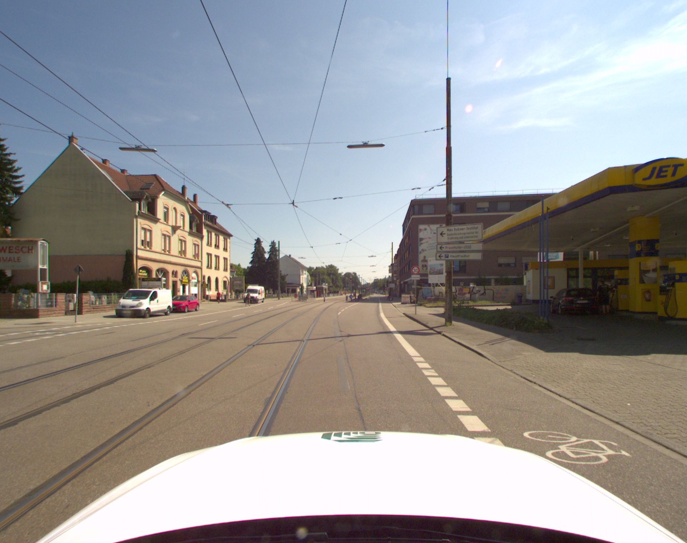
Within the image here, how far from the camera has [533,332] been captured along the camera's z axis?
12400mm

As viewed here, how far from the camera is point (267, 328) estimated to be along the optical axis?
15334 millimetres

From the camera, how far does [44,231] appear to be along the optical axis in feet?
119

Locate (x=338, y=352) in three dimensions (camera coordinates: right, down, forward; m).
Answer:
(-0.14, 2.04, 9.15)

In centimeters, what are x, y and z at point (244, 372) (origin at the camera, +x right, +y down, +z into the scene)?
(-187, 189, 680)

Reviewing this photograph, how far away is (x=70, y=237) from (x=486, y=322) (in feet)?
129

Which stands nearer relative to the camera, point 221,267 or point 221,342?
point 221,342

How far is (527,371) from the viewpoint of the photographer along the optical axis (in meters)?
7.10

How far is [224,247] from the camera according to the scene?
203ft

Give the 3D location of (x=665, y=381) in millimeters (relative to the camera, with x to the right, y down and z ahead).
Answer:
(5412, 1825, 5991)

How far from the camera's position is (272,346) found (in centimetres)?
1015

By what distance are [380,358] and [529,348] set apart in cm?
444

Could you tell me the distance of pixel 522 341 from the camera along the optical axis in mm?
10746

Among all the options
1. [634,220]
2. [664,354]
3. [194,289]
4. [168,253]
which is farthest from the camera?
[194,289]

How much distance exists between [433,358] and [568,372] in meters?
2.69

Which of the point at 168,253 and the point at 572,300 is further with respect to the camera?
the point at 168,253

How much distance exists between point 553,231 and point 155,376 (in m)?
22.3

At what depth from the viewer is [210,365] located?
7670mm

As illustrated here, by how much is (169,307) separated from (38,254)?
8.33 metres

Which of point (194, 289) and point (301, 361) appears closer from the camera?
point (301, 361)

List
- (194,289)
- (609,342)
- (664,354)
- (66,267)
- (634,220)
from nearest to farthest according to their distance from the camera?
(664,354) < (609,342) < (634,220) < (66,267) < (194,289)

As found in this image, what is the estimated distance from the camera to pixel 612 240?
84.4 feet

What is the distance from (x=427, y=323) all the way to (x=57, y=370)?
13.9 metres
